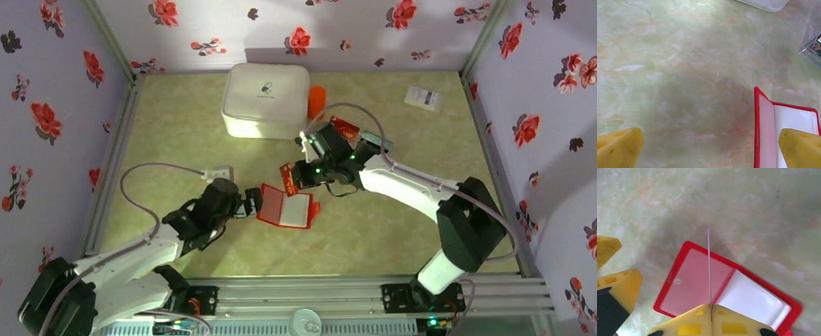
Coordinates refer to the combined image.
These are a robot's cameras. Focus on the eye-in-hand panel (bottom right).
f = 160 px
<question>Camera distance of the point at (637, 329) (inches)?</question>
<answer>about 11.4 inches</answer>
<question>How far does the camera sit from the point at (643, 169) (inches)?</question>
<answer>about 12.2 inches</answer>
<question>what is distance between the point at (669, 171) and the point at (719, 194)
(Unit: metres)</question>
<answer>about 0.115 metres</answer>
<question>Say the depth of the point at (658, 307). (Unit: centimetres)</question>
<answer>about 20.8 centimetres</answer>
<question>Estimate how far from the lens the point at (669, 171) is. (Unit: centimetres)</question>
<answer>about 27.5 centimetres</answer>
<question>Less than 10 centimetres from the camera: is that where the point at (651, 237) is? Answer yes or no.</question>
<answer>no</answer>
